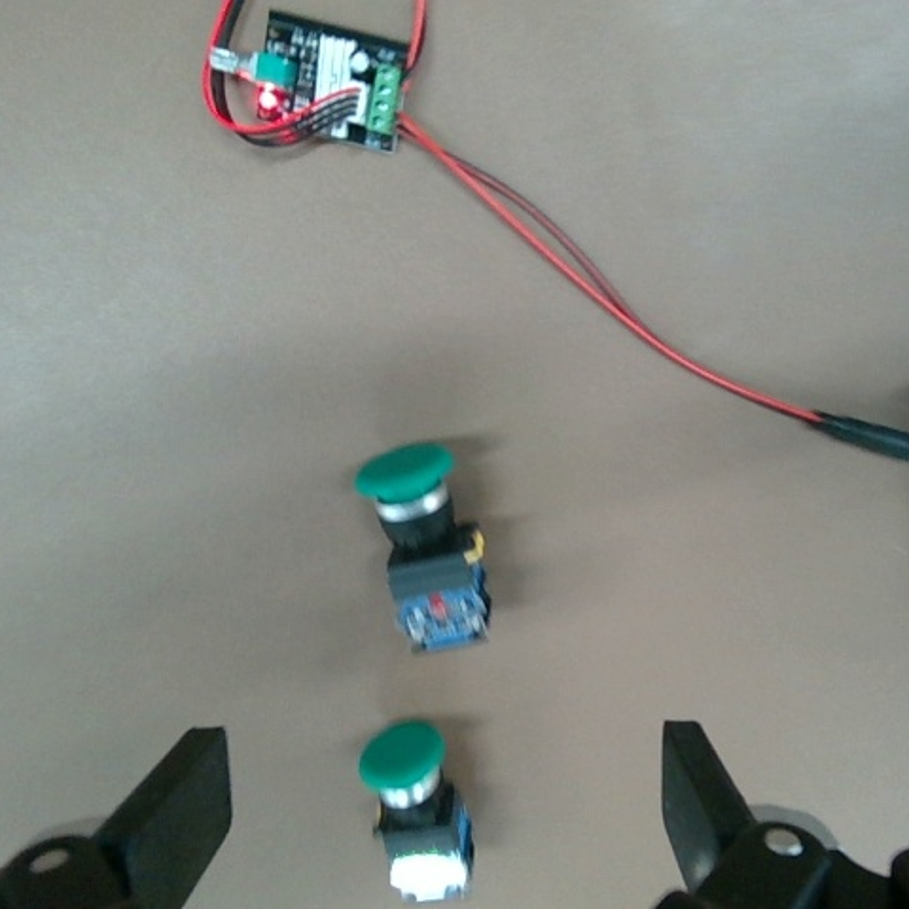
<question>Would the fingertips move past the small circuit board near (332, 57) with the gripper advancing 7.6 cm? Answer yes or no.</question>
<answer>no</answer>
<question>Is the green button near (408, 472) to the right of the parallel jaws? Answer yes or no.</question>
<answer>no</answer>
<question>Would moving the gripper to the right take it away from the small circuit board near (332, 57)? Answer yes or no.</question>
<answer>yes</answer>
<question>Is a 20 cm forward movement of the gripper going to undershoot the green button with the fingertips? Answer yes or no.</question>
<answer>no</answer>
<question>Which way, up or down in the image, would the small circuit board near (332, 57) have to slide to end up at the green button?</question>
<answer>down</answer>
